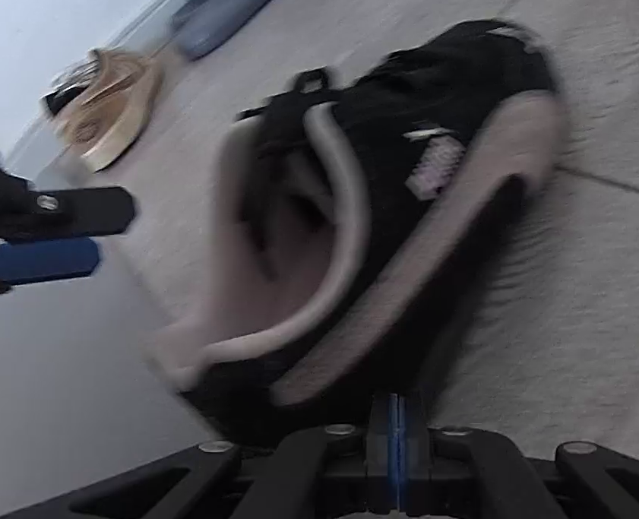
Depth to the surface at <367, 482>, please. A rough figure will do.
=> 9 centimeters.
I'm wondering how far the surface at <115, 435> is from the surface at <42, 125>. A rough figure will do.
=> 59 centimeters.
Find the distance between the surface at <42, 125> and the camera. A rough figure will do.
=> 74 centimeters.
Is the surface at <307, 457> further back in the scene than the surface at <52, 381>? (Y/N)
=> N.
